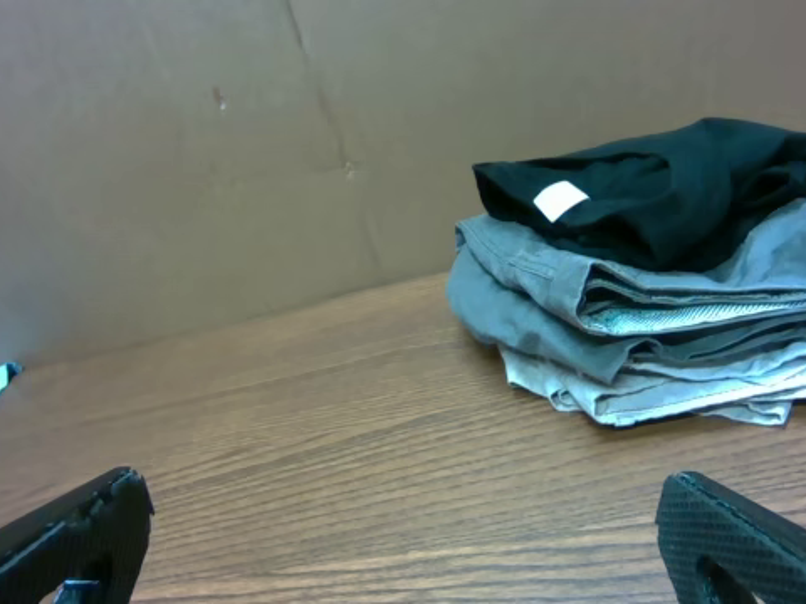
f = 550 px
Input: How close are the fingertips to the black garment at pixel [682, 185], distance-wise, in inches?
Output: Approximately 13.2 in
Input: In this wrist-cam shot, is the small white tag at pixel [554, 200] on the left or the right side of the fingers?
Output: Right
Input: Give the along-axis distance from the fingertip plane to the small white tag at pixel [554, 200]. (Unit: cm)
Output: Approximately 34.2 cm
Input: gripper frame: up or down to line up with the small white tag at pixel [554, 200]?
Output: Down
